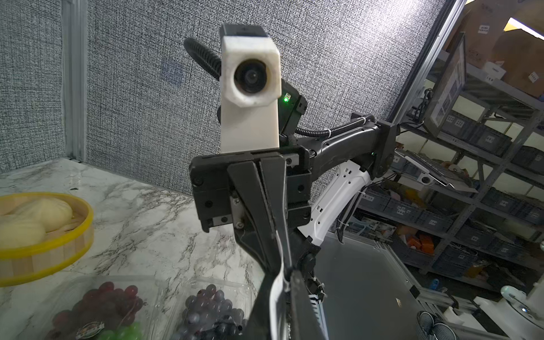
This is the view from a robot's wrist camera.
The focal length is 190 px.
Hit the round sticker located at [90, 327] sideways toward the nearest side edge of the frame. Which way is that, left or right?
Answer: Left.
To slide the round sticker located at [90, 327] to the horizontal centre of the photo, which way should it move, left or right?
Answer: Right.
